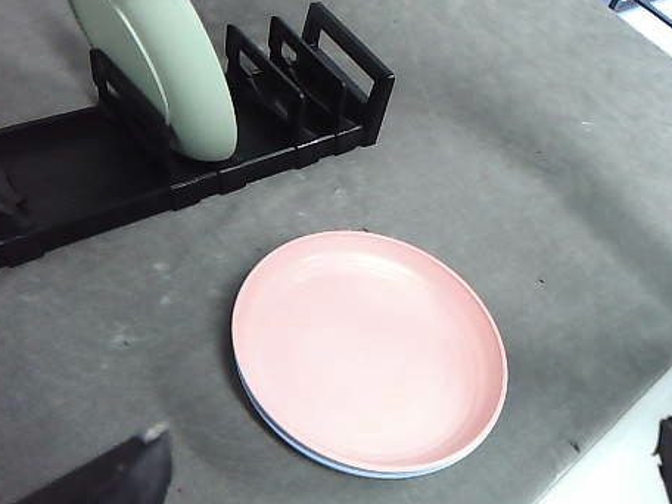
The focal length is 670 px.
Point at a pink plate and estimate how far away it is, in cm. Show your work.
Pixel: (370, 354)
Edge pixels: (249, 274), (489, 430)
Apparent span = √((489 - 249)² + (430 - 274)²) = 286 px
True span ≈ 20.1 cm
Depth = focal length · true span / apparent span = 670 · 20.1 / 286 = 47.1 cm
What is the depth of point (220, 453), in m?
0.42
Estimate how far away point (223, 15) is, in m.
0.71
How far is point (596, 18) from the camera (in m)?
0.98
